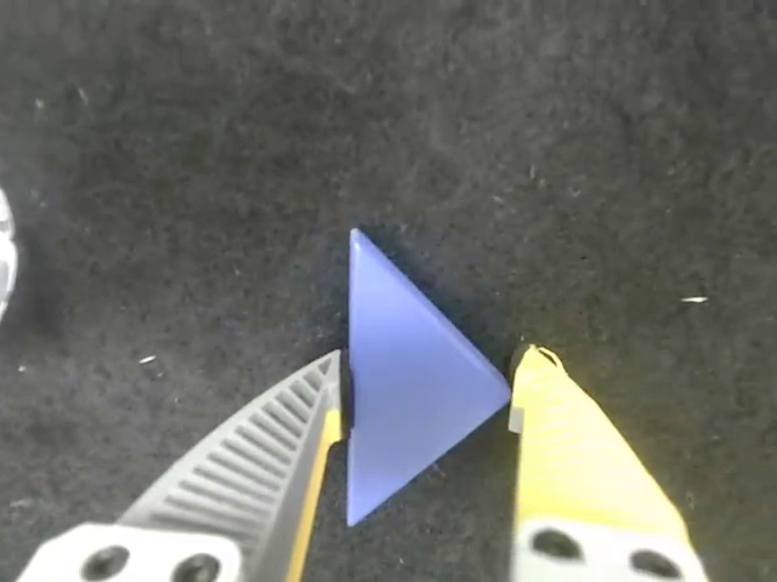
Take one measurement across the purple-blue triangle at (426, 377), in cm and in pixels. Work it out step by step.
Actual size ≈ 3.1 cm
Edge pixels: (350, 377), (504, 379)
Size in the image = √((504 - 350)² + (379 - 377)²) = 154 px
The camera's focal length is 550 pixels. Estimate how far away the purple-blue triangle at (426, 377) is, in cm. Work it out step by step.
Distance from the camera = focal length × actual size / size in the image = 550 × 3.1 / 154 = 11.1 cm
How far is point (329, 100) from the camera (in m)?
0.099
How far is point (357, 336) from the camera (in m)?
0.109
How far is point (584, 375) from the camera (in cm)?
11.9
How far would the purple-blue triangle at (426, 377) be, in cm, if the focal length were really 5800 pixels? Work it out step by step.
Distance from the camera = focal length × actual size / size in the image = 5800 × 3.1 / 154 = 116.8 cm
